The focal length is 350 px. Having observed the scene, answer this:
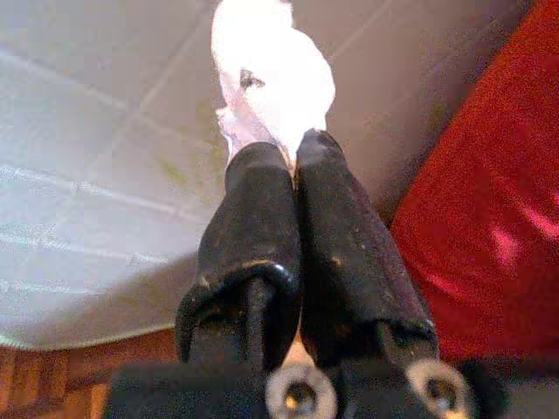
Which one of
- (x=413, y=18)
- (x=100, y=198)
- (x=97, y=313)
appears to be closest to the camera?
(x=413, y=18)

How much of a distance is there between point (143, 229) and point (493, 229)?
1.072 feet

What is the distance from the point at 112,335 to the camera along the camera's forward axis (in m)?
0.566

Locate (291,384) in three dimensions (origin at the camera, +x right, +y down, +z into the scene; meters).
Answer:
(0.002, 0.030, 0.058)

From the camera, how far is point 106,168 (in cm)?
28.5

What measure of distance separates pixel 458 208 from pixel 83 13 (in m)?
0.320

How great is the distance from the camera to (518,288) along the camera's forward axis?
33.4 centimetres

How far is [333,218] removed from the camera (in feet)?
0.203

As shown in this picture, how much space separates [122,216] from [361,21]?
0.264 meters

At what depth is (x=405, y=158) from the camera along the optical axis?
354 mm

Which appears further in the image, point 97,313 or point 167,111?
point 97,313

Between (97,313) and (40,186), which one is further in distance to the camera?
(97,313)

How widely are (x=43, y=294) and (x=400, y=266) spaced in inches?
18.73

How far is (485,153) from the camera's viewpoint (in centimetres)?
28.4

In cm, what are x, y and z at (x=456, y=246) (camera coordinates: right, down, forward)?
(17.2, 4.0, 34.2)

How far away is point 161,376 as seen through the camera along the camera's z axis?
54 millimetres

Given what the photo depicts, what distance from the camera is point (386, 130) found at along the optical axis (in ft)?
1.048
